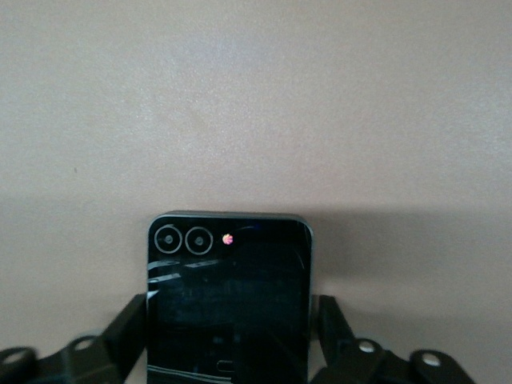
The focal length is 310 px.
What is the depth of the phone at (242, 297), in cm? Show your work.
Real size ≈ 6.9 cm
Edge pixels: (147, 297), (310, 297)
Apparent size = 310 - 147 = 163 px
Distance from the camera = focal length * real size / apparent size = 310 * 6.9 / 163 = 13.1 cm
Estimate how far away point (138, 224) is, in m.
0.148
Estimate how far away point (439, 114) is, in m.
0.140
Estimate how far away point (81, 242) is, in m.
0.150
